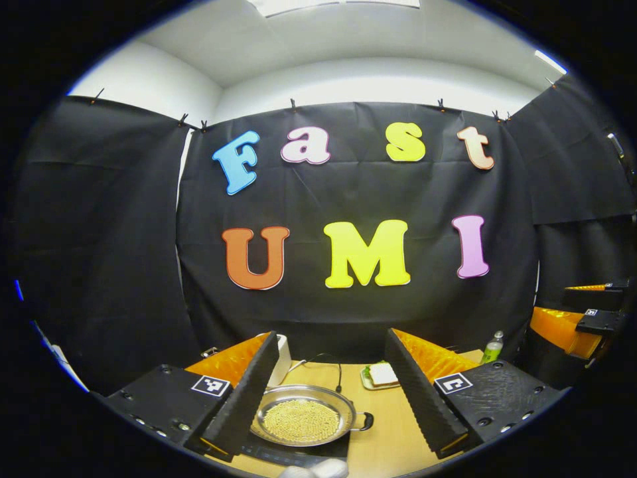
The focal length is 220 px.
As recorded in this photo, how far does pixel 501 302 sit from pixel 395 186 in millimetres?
736

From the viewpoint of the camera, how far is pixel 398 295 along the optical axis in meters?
0.724

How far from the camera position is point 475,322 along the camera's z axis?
2.142 feet

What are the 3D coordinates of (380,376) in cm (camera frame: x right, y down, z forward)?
(18.6, 49.3, 51.7)

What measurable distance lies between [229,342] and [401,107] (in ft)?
4.939

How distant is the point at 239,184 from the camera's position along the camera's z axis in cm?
86.8

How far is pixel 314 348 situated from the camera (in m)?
0.747

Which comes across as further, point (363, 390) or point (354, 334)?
point (354, 334)

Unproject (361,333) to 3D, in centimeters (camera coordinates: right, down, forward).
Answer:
(16.1, 41.3, 72.6)

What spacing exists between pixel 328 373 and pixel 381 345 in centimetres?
24.7

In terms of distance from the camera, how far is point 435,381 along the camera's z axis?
60 mm

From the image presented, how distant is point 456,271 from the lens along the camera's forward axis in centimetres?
69.1

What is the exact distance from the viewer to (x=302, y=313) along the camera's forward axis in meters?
0.774

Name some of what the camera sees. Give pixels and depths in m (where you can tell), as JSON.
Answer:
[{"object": "shallow silver pot", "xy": [300, 419]}, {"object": "flat black cooktop", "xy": [294, 455]}, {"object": "green bottle", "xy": [493, 346], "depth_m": 0.387}, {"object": "cable", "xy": [339, 388]}]

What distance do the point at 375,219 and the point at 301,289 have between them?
413 mm

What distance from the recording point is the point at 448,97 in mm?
772

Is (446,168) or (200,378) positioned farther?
(446,168)

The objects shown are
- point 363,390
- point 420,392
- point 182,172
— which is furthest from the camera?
point 182,172
